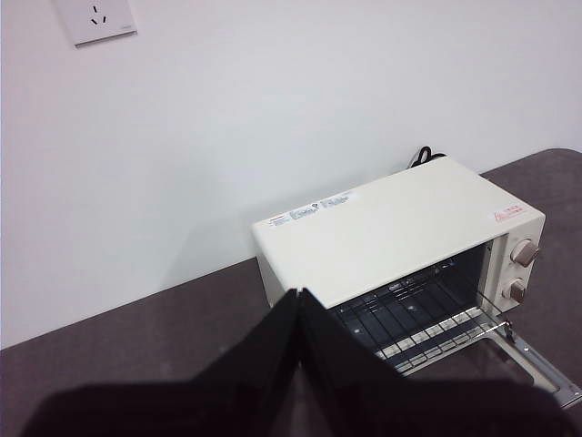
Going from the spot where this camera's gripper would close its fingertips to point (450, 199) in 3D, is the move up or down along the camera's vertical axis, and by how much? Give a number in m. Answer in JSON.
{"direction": "up", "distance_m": 0.058}

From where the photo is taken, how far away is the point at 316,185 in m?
0.865

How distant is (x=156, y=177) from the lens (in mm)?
726

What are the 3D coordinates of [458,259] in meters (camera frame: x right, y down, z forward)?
(0.247, 0.061, 0.637)

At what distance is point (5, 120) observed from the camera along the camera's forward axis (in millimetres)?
598

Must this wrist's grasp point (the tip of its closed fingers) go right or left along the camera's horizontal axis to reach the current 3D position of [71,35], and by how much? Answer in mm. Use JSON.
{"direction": "left", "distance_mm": 315}

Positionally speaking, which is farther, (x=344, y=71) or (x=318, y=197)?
(x=318, y=197)

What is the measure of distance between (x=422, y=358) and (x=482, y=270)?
15.3 cm

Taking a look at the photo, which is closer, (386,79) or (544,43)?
(386,79)

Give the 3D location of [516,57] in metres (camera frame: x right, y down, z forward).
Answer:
(0.472, -0.348, 0.894)

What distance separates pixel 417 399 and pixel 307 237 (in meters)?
0.536

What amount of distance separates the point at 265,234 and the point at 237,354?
520 millimetres

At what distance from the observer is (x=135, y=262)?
2.606 ft

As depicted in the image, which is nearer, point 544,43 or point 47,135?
point 47,135

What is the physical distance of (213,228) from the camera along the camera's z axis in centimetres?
82.3

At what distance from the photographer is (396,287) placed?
2.333 feet

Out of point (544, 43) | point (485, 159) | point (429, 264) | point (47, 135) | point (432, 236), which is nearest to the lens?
point (429, 264)

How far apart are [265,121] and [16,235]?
1.503 ft

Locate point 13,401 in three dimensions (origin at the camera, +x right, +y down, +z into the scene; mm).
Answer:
(-467, 298, 675)

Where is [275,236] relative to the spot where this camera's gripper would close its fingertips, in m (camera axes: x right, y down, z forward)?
(-0.033, -0.005, 0.477)

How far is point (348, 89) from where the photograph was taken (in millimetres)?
780

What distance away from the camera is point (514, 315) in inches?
26.54

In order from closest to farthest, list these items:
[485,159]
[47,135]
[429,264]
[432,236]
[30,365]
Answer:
[429,264] < [432,236] < [47,135] < [30,365] < [485,159]

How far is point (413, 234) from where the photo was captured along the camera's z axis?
55.9 cm

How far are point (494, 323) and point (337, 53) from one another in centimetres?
51.5

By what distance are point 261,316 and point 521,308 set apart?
441 millimetres

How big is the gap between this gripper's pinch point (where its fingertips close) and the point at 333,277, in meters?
0.397
